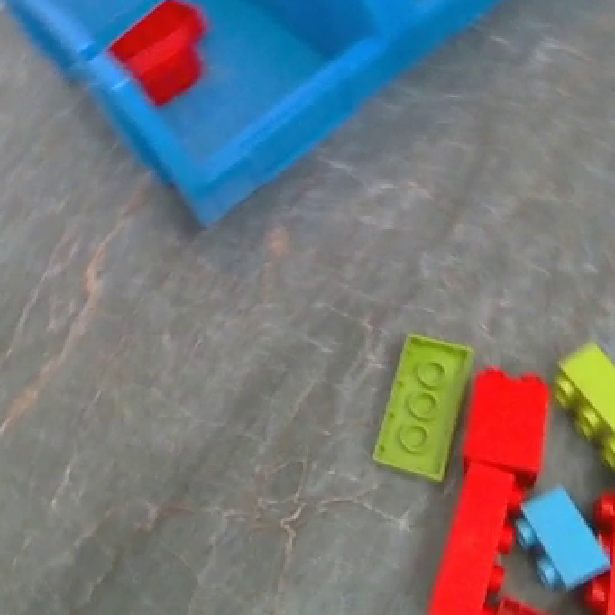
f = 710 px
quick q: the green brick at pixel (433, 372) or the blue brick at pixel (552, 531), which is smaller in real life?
blue brick

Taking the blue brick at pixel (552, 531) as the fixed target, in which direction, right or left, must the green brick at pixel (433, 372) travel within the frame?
right

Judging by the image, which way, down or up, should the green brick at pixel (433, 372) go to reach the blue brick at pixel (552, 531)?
down

